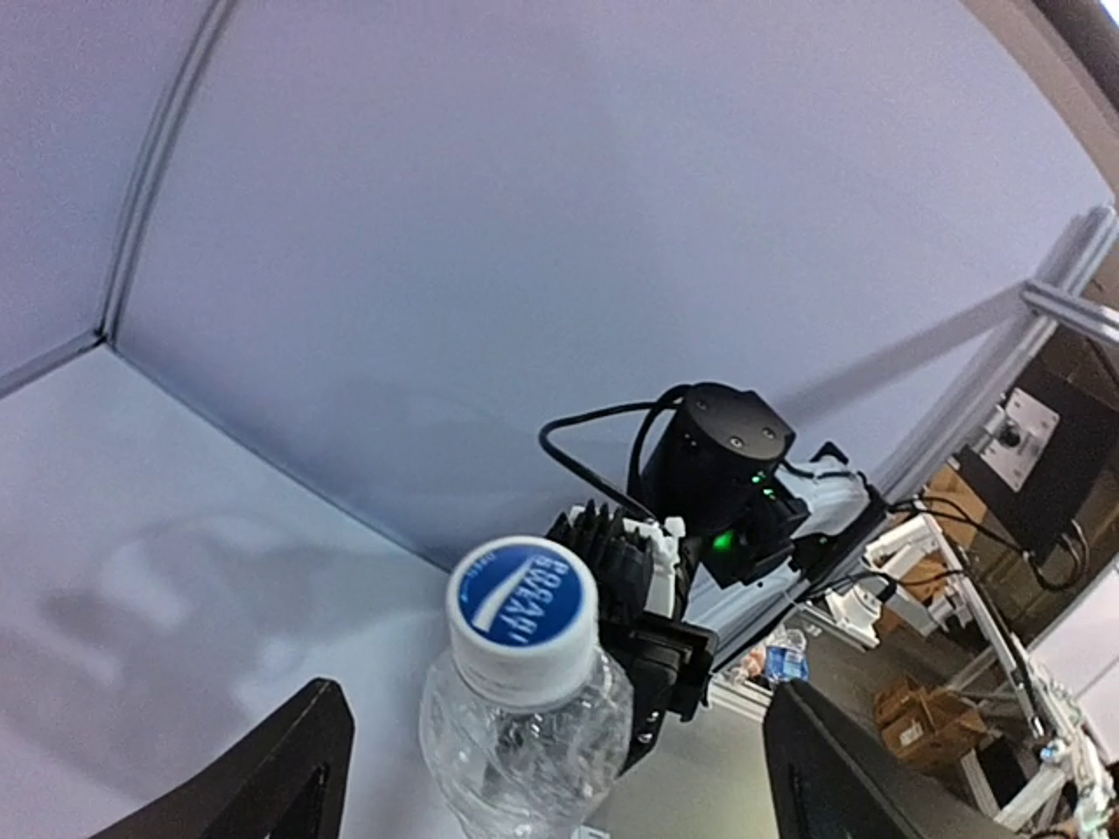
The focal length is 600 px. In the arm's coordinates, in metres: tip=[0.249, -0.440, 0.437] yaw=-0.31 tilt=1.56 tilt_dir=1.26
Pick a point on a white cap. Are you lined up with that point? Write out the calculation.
White cap: pixel (521, 595)
Going straight down, the gripper lands: below the image
Gap right in the image ≈ -0.010 m
Gap up in the image ≈ 0.023 m
Image right, in the arm's axes = (cos(yaw), sin(yaw)) = (cos(-0.31), sin(-0.31)) = (0.952, -0.305)
Image up, in the arm's axes = (-sin(yaw), cos(yaw)) = (0.305, 0.952)
Move = gap right × image right + gap up × image up = -0.010 × (0.952, -0.305) + 0.023 × (0.305, 0.952) = (-0.003, 0.025) m
Target = tip + move = (0.249, -0.440) + (-0.003, 0.025) = (0.246, -0.415) m
Length of the move = √((-0.003)² + 0.025²) = 0.025 m
Lined up (within 0.02 m)? 0.025 ≥ 0.02, so no
